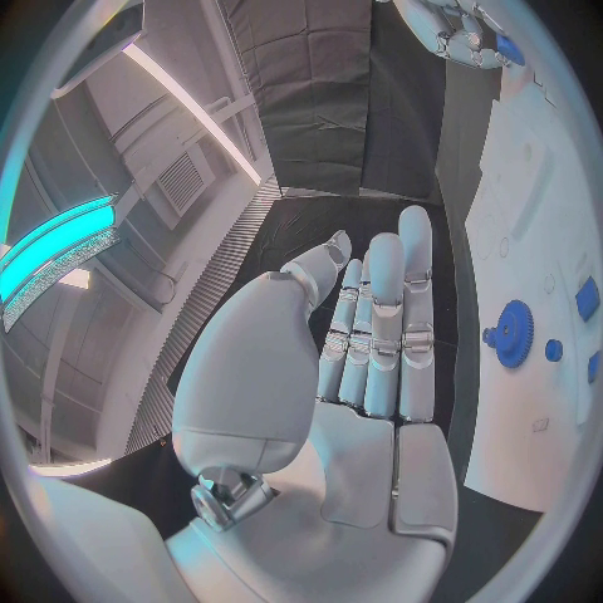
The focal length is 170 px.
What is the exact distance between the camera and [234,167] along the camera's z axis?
1763 mm

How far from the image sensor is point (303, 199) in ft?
4.251

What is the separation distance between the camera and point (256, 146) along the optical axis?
219.1 centimetres

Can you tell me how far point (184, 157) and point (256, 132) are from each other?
1.472 metres

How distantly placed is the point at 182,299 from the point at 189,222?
76.4 centimetres

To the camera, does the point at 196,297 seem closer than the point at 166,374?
No

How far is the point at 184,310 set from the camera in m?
1.077

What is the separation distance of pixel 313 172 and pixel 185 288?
1.211 m

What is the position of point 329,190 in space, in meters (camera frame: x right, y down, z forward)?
(0.200, -0.702, 1.222)

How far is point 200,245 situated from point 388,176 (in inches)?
60.55

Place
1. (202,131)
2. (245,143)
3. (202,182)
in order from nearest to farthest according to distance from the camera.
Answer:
(202,131), (202,182), (245,143)

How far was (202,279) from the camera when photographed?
3.868ft

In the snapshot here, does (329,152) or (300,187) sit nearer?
(329,152)

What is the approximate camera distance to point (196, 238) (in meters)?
1.353

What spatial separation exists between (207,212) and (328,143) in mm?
1265

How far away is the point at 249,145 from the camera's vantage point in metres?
2.147

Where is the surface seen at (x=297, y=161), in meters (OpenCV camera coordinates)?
(-0.054, -0.870, 1.153)

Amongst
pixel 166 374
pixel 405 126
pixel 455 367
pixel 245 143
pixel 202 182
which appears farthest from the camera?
pixel 245 143

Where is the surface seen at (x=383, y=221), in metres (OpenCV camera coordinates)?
(0.492, -0.401, 0.950)

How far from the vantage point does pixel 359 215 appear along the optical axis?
3.371 ft

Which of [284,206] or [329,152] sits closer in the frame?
[329,152]

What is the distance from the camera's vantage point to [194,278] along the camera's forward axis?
3.807 feet

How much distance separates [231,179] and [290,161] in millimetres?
1008
